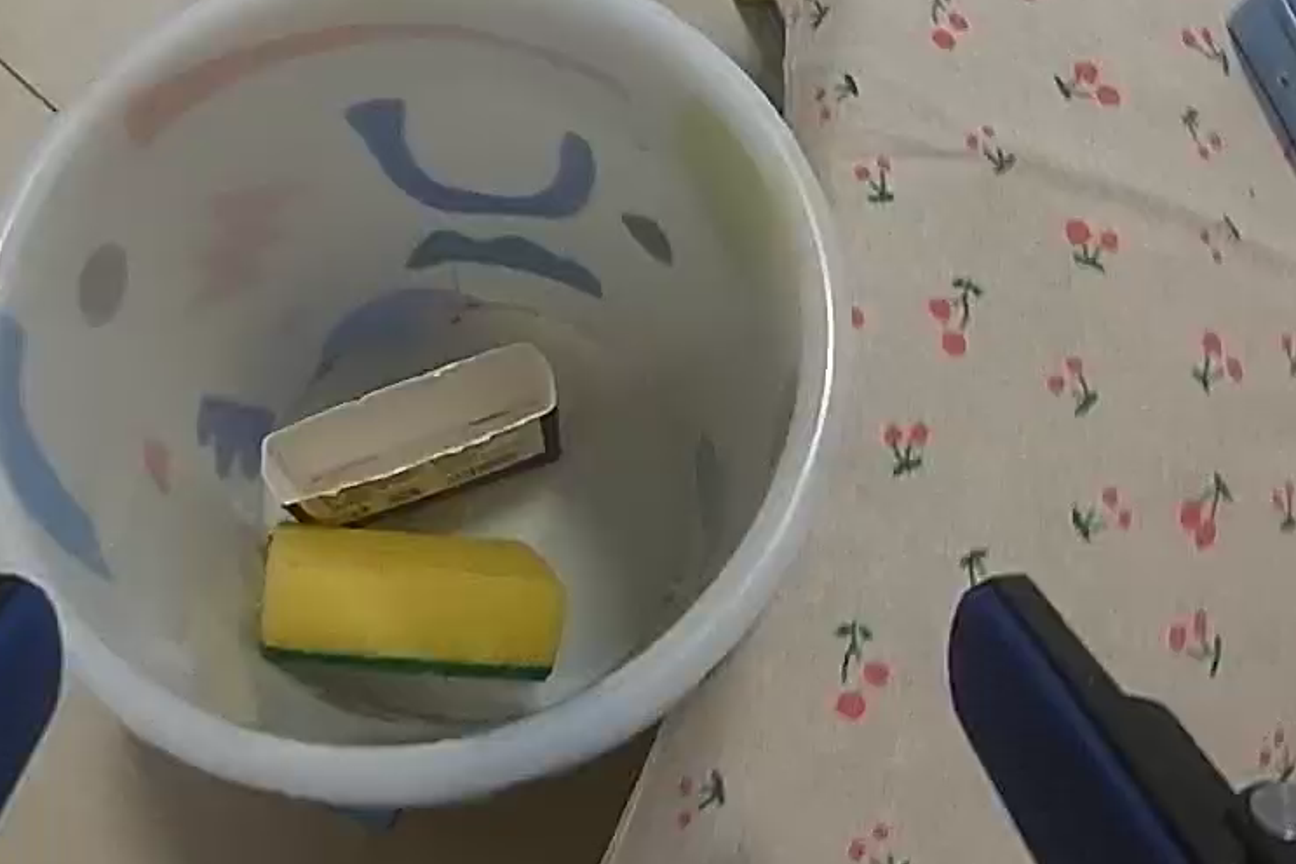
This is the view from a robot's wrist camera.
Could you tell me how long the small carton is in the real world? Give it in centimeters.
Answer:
About 9.4 centimetres.
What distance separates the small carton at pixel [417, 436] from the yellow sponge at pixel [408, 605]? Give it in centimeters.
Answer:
About 5.1 centimetres.
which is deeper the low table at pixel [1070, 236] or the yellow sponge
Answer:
I think the yellow sponge.
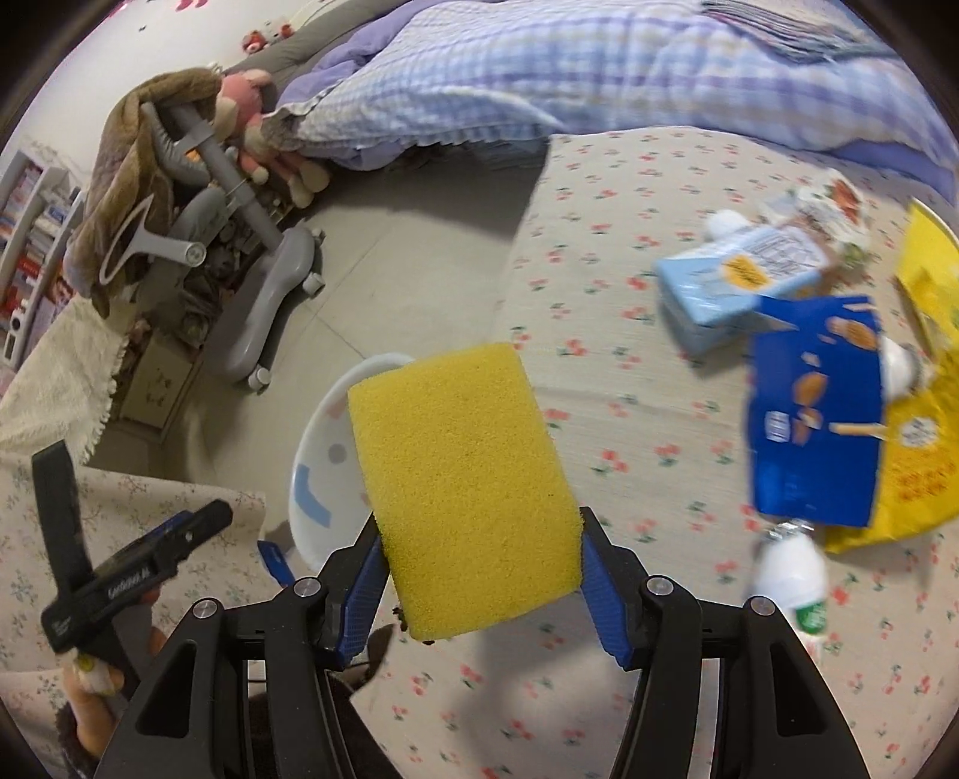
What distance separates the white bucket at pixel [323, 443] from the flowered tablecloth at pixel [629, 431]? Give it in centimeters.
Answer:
About 28.0 centimetres.
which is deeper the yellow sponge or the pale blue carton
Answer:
I think the pale blue carton.
